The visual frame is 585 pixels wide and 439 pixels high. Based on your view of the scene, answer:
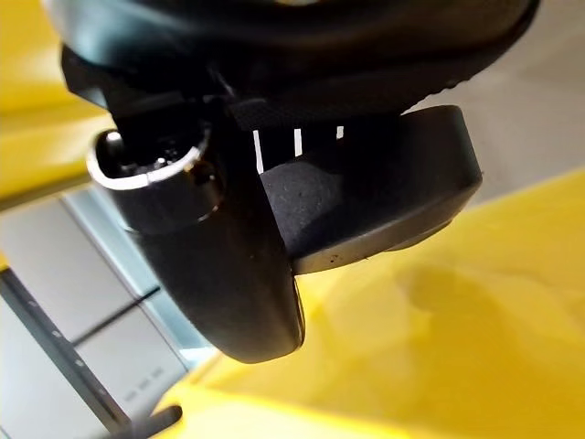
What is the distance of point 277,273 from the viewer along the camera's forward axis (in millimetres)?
66

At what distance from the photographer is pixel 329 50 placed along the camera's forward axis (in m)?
0.04

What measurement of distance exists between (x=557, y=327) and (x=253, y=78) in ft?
0.50

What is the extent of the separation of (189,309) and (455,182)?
74 mm

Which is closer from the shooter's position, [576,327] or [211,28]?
[211,28]

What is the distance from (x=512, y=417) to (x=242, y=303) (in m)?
0.12

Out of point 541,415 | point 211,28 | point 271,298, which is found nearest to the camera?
point 211,28

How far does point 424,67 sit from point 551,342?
0.421 ft

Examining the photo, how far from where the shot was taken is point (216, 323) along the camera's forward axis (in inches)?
2.68

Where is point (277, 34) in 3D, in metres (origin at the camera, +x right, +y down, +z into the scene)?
(-0.002, -0.028, 0.039)

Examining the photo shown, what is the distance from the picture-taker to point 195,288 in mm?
60

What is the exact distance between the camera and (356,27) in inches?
1.57

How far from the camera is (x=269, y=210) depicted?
64 millimetres

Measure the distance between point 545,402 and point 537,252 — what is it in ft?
0.30

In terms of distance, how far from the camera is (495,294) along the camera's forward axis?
0.16m

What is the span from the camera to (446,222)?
78mm

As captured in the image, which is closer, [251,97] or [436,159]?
[251,97]

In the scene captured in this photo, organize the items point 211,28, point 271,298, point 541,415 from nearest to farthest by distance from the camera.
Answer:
point 211,28 < point 271,298 < point 541,415

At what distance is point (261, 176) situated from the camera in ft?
0.28

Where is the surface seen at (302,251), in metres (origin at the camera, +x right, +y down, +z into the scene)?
(0.003, 0.006, 0.077)

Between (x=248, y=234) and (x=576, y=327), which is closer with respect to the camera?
(x=248, y=234)

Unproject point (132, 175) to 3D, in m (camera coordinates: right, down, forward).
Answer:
(-0.029, -0.010, 0.051)
